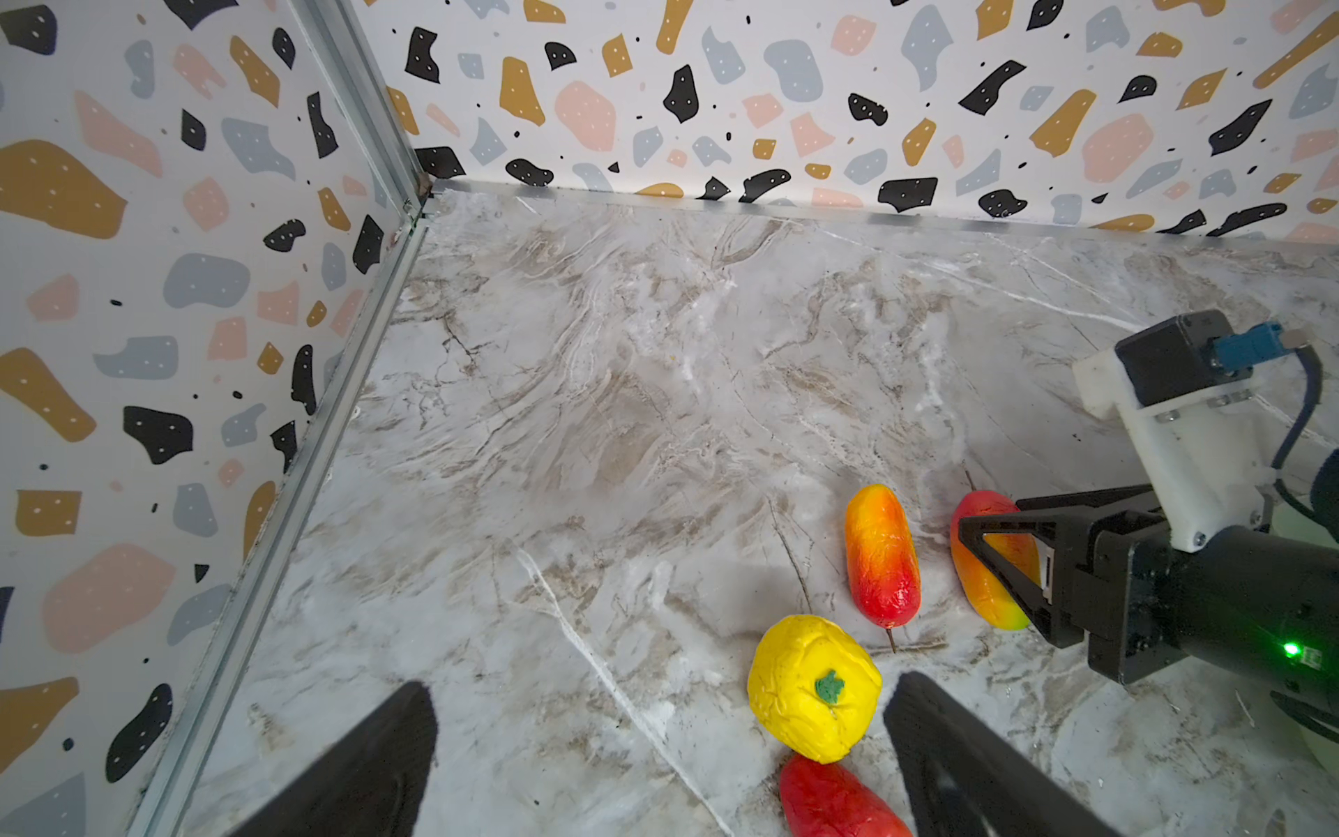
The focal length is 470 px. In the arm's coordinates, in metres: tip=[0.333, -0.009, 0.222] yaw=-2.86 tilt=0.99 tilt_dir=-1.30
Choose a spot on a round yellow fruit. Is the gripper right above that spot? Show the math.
Round yellow fruit: pixel (816, 681)
Going straight down, the gripper lands at: (651, 725)
Gap right in the picture ~ 0.082 m
Gap up in the picture ~ 0.016 m
Picture right, in the arm's axes = (cos(yaw), sin(yaw)) = (cos(-2.86), sin(-2.86)) = (-0.961, -0.278)
Picture up, in the arm's axes = (-sin(yaw), cos(yaw)) = (0.278, -0.961)
Move = gap right * picture right + gap up * picture up = 0.082 * (-0.961, -0.278) + 0.016 * (0.278, -0.961) = (-0.074, -0.038) m
Target = tip + move = (0.333, -0.009) + (-0.074, -0.038) = (0.259, -0.047) m
Length of the move = sqrt((-0.074)**2 + (-0.038)**2) = 0.083 m
Lined up (within 0.02 m)? 0.083 >= 0.02, so no
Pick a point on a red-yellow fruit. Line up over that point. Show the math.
Red-yellow fruit: pixel (881, 565)
Going straight down, the gripper lands at: (651, 725)
Gap right in the picture ~ 0.143 m
Gap up in the picture ~ 0.079 m
Picture right, in the arm's axes = (cos(yaw), sin(yaw)) = (cos(-2.86), sin(-2.86)) = (-0.961, -0.278)
Picture up, in the arm's axes = (-sin(yaw), cos(yaw)) = (0.278, -0.961)
Move = gap right * picture right + gap up * picture up = 0.143 * (-0.961, -0.278) + 0.079 * (0.278, -0.961) = (-0.115, -0.116) m
Target = tip + move = (0.333, -0.009) + (-0.115, -0.116) = (0.218, -0.125) m
Length of the move = sqrt((-0.115)**2 + (-0.116)**2) = 0.163 m
Already lined up (within 0.02 m)? 0.163 >= 0.02, so no
